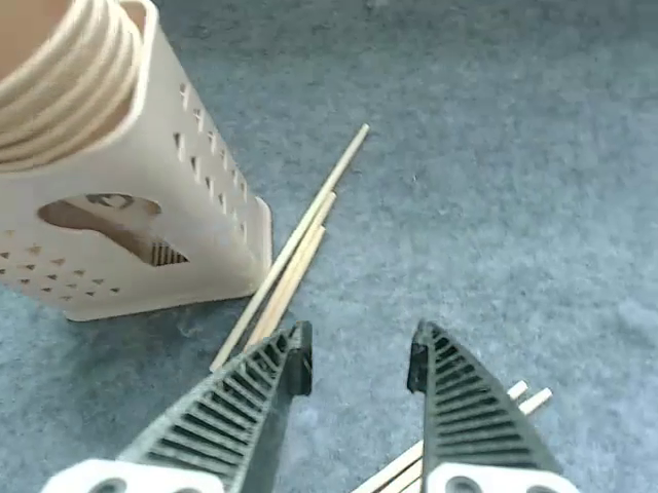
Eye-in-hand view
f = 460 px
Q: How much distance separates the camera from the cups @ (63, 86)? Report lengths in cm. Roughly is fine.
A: about 14 cm
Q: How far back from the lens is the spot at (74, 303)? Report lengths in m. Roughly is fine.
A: about 0.28 m
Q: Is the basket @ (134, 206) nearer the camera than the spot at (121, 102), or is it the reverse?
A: the spot at (121, 102)
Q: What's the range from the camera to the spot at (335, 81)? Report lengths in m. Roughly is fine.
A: about 0.35 m
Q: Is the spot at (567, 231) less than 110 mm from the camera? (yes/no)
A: no
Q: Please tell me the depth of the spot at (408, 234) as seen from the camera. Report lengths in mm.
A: about 288 mm
